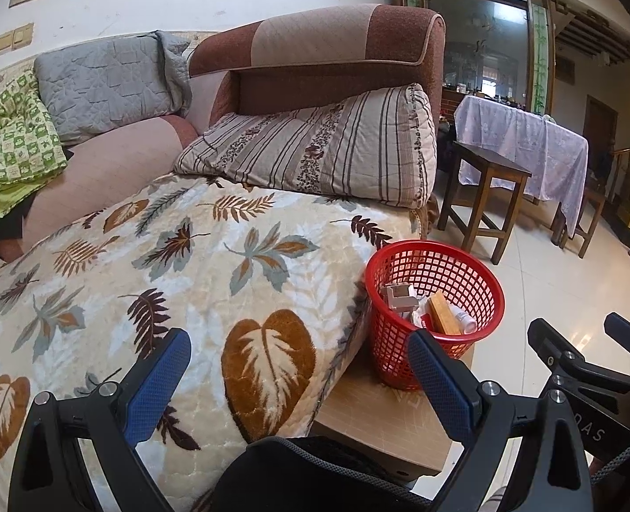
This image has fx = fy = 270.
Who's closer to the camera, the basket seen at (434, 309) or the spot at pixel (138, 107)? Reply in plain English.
The basket seen at (434, 309) is closer to the camera.

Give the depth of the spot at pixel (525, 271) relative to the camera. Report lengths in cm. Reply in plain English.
Depth: 108.4cm.

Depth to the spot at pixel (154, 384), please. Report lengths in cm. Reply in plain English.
Close to 7.2cm.

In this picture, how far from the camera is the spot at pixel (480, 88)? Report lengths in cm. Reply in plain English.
That's 223.7cm.

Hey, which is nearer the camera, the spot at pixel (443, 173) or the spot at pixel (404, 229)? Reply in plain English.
It looks like the spot at pixel (404, 229) is nearer.

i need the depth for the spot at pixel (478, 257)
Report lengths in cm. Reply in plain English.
It's 116.2cm away.

